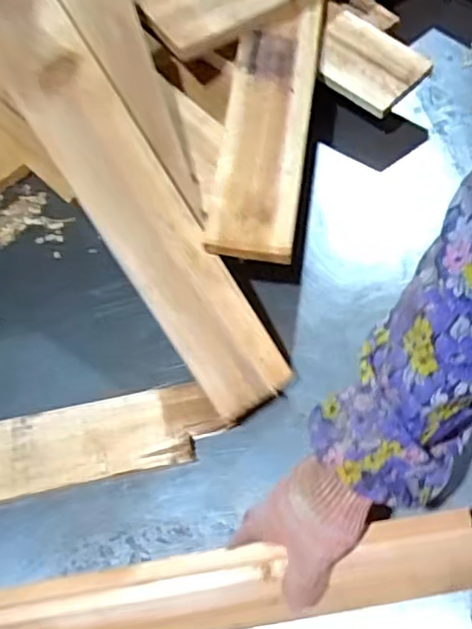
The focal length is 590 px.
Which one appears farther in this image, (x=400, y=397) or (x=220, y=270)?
(x=220, y=270)

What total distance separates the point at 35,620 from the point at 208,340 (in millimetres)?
273

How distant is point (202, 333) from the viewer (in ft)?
1.890

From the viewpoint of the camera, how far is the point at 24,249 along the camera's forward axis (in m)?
0.729

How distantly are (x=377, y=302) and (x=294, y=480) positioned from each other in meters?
0.237

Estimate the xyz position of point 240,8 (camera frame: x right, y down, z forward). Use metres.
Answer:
(0.017, -0.297, 0.690)

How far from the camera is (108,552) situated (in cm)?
55.0

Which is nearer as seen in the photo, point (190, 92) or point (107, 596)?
point (107, 596)

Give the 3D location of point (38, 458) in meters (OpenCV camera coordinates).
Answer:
(-0.179, 0.141, 0.590)

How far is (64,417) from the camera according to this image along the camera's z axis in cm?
60.4

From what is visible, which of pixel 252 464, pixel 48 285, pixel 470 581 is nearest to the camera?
pixel 470 581

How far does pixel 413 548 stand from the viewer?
0.437 meters

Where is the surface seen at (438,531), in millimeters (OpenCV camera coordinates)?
(163, 175, 435)

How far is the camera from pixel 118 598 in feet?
1.495

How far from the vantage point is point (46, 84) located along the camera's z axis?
606 mm

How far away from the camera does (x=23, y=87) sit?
60.1 centimetres

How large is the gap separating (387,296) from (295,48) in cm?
27.9

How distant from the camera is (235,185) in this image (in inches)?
23.25

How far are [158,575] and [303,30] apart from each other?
0.575 m

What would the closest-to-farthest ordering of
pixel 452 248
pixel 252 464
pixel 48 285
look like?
pixel 452 248 < pixel 252 464 < pixel 48 285

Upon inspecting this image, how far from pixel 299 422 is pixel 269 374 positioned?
57 mm

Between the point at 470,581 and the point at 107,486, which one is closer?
the point at 470,581

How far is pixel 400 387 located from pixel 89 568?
34.3 cm
